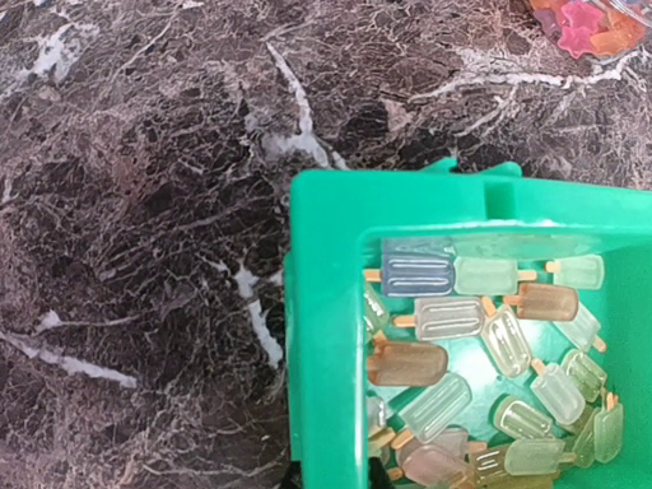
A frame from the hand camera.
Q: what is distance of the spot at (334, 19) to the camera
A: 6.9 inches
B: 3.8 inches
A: A
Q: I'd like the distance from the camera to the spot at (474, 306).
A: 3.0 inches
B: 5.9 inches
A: B
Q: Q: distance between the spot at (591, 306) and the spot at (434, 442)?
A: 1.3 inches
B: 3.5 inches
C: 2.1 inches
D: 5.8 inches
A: B
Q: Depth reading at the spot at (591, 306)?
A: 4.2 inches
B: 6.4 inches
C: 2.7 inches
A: B
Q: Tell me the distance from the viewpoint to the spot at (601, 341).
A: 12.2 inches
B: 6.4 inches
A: B
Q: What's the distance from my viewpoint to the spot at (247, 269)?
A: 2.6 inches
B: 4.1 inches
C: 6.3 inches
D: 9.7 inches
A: C
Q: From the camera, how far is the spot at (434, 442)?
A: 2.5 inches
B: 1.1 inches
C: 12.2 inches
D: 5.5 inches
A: D
